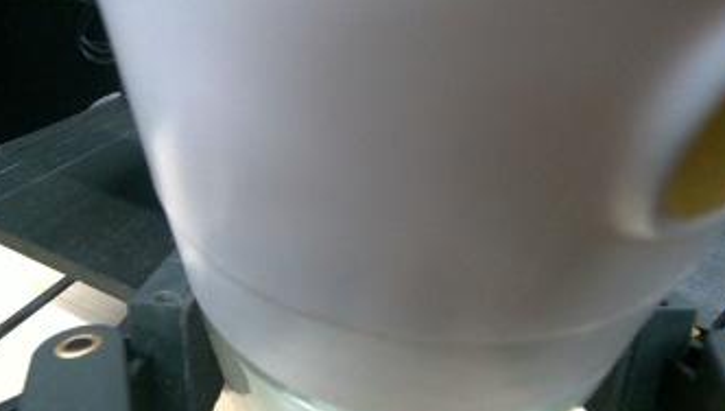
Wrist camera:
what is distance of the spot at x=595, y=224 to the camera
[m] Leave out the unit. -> 0.047
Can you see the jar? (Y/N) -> Y
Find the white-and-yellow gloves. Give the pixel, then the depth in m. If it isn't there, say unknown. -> unknown
